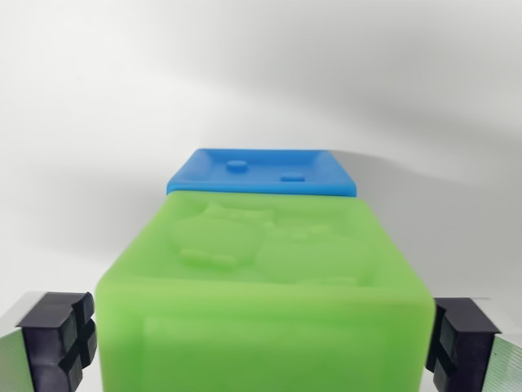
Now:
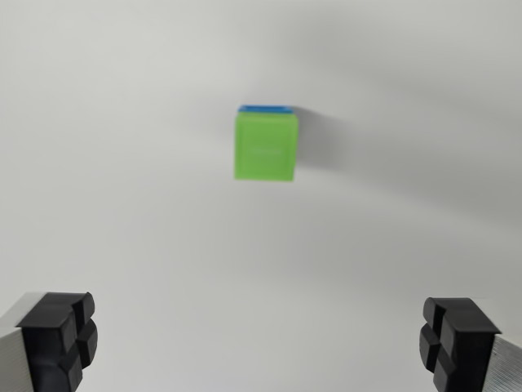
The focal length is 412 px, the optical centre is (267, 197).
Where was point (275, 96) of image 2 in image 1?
[290, 126]
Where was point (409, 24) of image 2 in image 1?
out of view
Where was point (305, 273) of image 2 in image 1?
out of view
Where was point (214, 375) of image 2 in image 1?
out of view
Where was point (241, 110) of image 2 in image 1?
[182, 182]
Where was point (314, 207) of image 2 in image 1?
out of view
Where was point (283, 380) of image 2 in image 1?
out of view
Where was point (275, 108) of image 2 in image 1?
[291, 161]
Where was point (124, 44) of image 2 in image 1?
out of view
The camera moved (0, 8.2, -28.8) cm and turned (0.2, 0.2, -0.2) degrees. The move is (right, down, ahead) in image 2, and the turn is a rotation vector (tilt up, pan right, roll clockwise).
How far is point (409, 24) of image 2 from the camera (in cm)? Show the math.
Same point in image 1: out of view, so can't triangulate
Depth by eye ≈ 42.9 cm
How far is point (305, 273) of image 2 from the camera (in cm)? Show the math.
Same point in image 1: out of view, so can't triangulate
Depth by eye ≈ 51.0 cm
